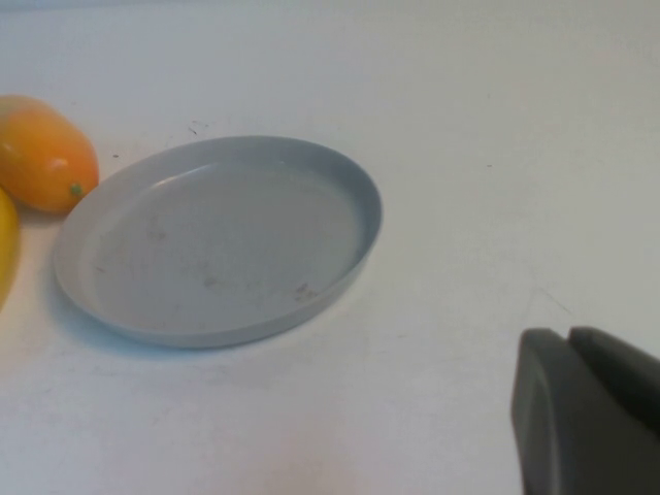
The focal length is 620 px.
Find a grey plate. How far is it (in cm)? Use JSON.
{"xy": [356, 206], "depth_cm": 40.0}
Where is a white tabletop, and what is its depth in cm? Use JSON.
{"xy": [464, 84], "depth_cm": 52.5}
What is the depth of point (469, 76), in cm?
53.4
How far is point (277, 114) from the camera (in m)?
0.512
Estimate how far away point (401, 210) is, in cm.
40.1
